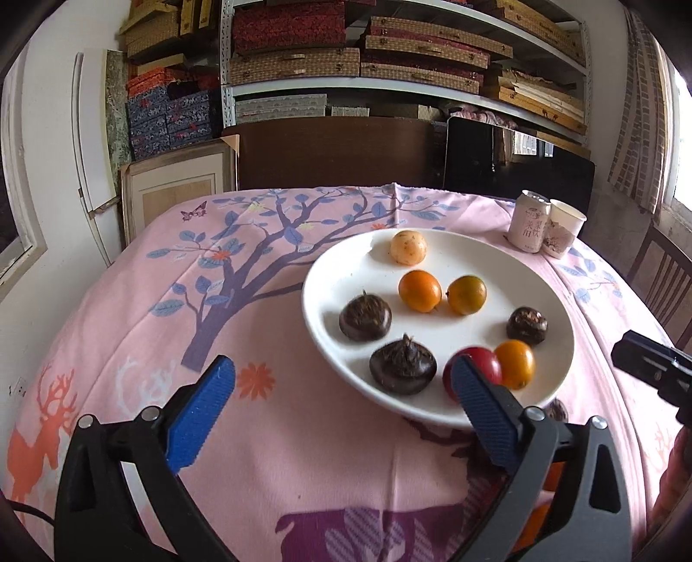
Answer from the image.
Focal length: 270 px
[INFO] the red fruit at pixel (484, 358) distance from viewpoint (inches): 5.7
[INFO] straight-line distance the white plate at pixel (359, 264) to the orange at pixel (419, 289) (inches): 3.4
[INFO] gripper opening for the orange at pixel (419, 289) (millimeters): 39
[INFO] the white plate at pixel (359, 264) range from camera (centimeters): 29.1
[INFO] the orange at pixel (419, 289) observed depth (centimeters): 22.3
